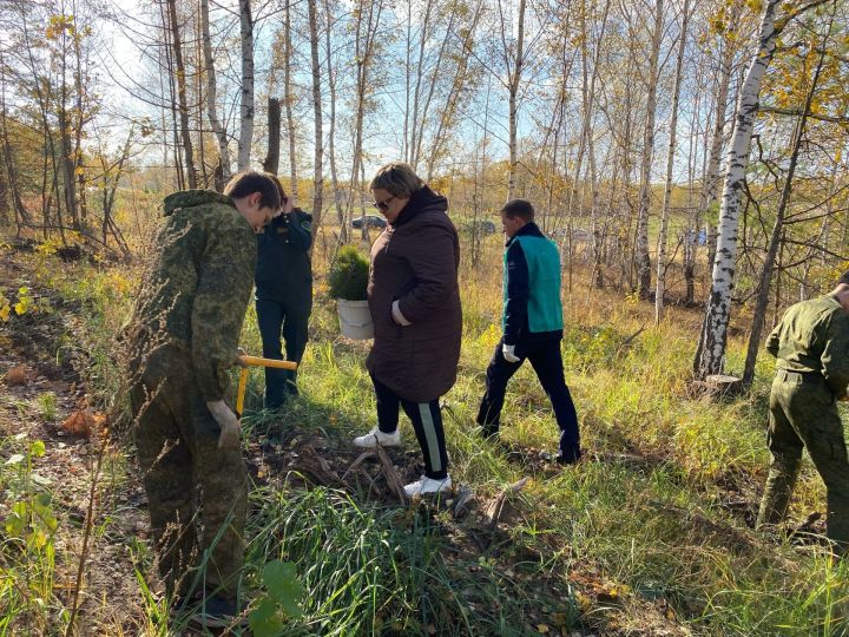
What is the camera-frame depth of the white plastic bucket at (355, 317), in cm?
307.4
